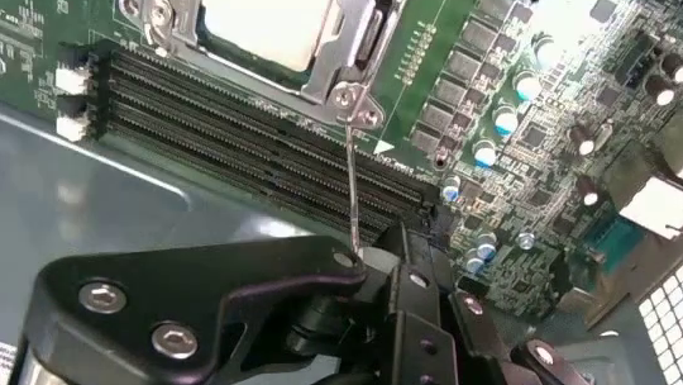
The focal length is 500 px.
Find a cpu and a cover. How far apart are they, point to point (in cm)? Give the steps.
Cpu: pixel (262, 12), depth ≈ 16.6 cm
Cover: pixel (342, 44), depth ≈ 17.1 cm
Offset in the image plane ≈ 2.8 cm
Depth offset = 17.1 - 16.6 = 0.5 cm
Total distance = sqrt(offset in the image plane^2 + depth offset^2) = sqrt(2.8^2 + 0.5^2) = 2.8 cm
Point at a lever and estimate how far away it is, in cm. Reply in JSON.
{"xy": [353, 172], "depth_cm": 20.4}
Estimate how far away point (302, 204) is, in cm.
22.0
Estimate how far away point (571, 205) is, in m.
0.20
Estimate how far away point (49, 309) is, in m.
0.06
